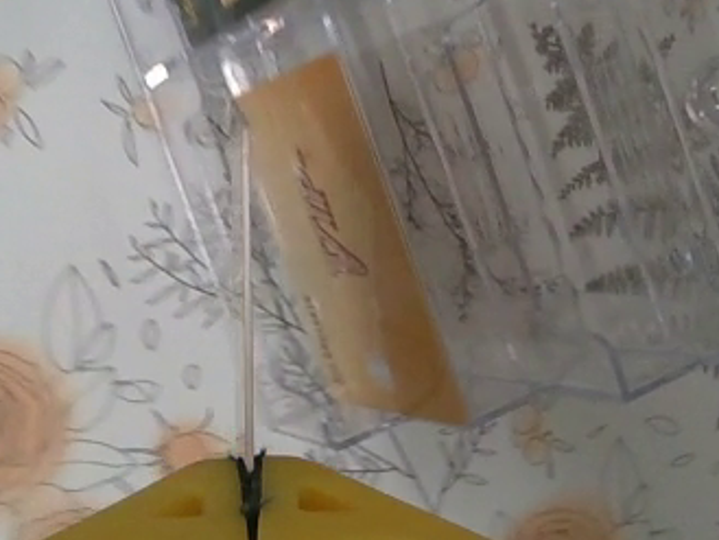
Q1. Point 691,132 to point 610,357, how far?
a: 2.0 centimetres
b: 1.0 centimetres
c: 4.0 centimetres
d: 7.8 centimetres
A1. d

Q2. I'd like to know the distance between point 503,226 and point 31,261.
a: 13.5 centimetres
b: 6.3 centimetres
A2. a

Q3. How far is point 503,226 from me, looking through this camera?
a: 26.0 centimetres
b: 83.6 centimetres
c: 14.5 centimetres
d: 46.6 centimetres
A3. a

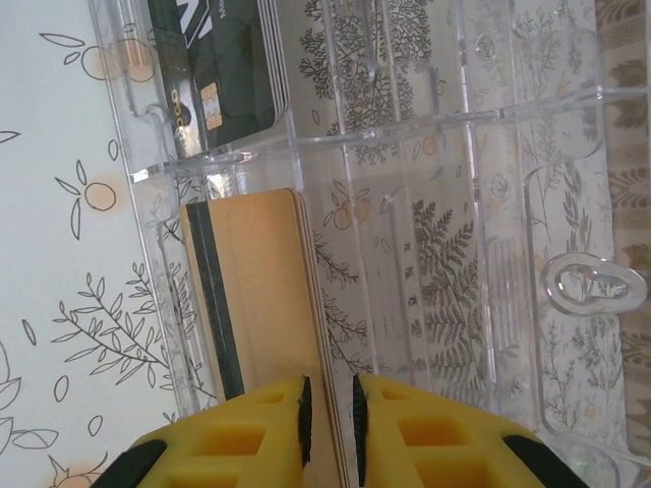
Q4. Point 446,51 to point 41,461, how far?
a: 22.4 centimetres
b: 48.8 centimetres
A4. a

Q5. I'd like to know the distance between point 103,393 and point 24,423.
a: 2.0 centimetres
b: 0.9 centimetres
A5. a

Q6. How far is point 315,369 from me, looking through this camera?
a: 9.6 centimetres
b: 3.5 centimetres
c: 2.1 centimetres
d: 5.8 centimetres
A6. a

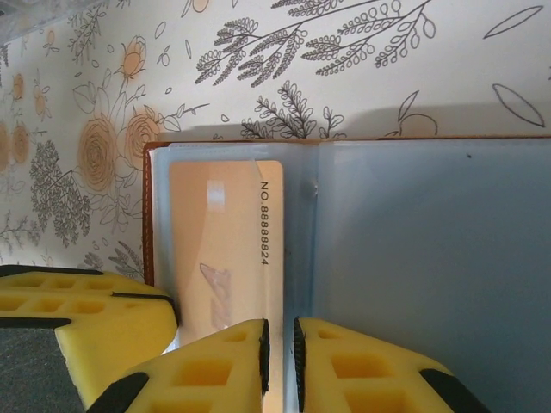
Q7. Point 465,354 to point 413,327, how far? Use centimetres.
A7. 1.1 centimetres

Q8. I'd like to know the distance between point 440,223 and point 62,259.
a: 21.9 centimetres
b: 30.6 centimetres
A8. a

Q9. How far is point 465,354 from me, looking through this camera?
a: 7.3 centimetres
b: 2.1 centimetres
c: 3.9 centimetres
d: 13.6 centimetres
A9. a

